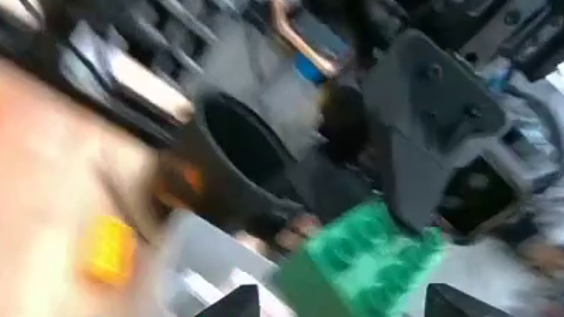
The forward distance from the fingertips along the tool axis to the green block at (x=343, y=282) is 13 mm.
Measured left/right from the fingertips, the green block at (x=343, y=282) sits 2 mm to the right.
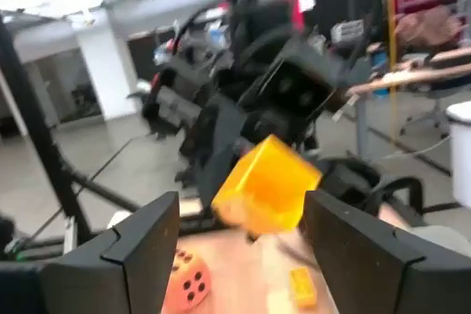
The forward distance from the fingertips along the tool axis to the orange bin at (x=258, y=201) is 22 mm.
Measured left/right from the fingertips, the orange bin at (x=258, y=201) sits 11 mm to the right.
